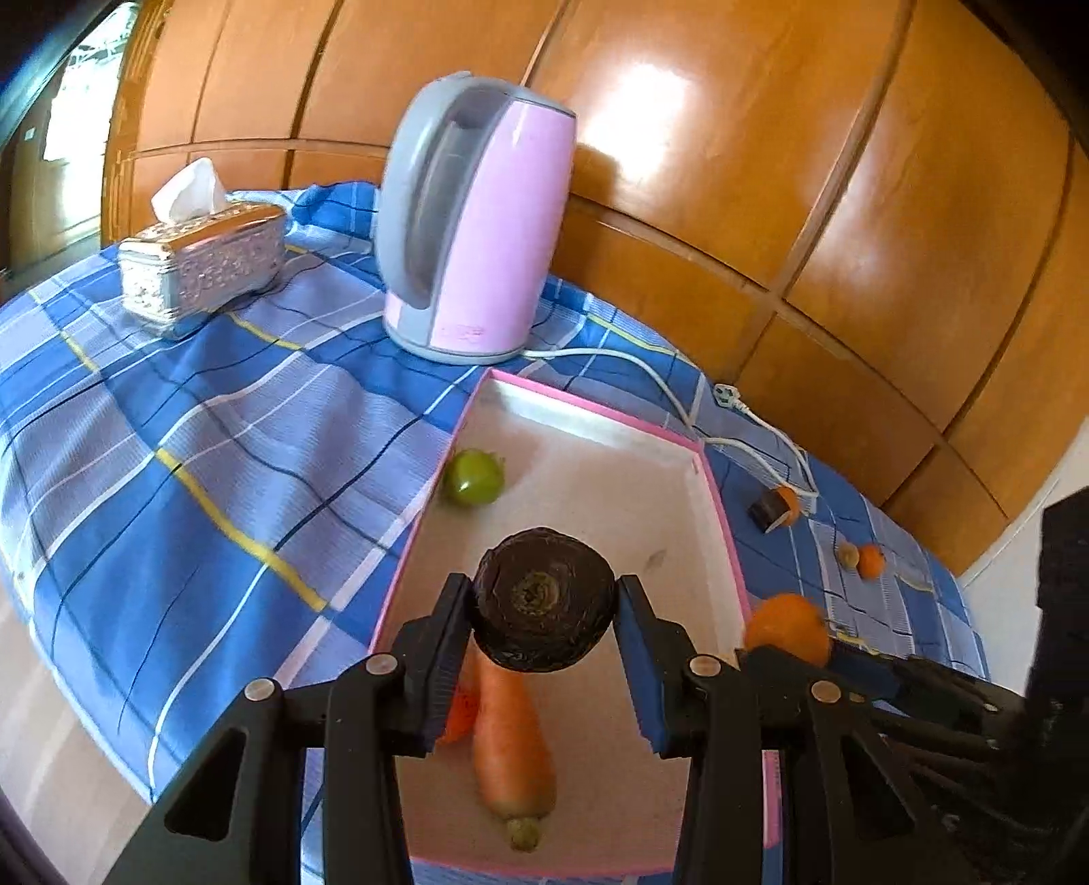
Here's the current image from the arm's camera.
First claim: the green fruit located at [474, 474] is closer to the camera than the dark wrinkled fruit located at [542, 606]. Second claim: the dark wrinkled fruit located at [542, 606] is closer to the camera than the green fruit located at [474, 474]. Which should be rejected, the second claim or the first claim?
Options: the second claim | the first claim
Answer: the first claim
Does the pink kettle located at [478, 167] fail to be farther from the camera than the dark wrinkled fruit located at [542, 606]?
Options: no | yes
Answer: no
If I nudge the pink kettle located at [478, 167] closer to the orange located at [788, 622], which way does it travel in the photo, left or right?
Options: right | left
Answer: right
Going to the orange located at [788, 622] after the green fruit located at [474, 474], would the gripper head left or right?
Options: left | right
Answer: right
